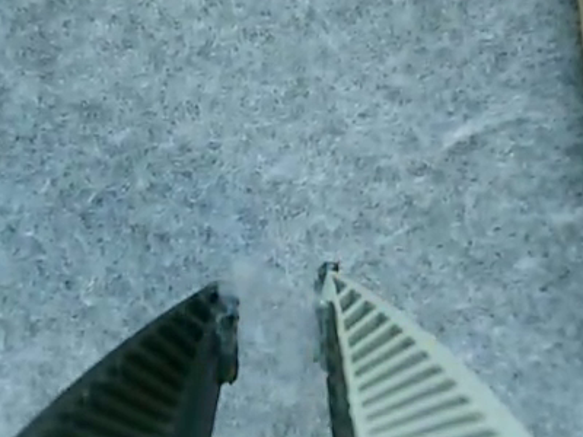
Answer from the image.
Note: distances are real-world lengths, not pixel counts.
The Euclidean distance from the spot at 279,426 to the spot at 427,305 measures 43 mm.
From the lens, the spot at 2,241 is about 154 mm away.
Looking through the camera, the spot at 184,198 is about 149 mm away.
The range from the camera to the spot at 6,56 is 150 mm.
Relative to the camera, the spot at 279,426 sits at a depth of 151 mm.
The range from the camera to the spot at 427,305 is 146 mm.
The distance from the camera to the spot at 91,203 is 151 mm.
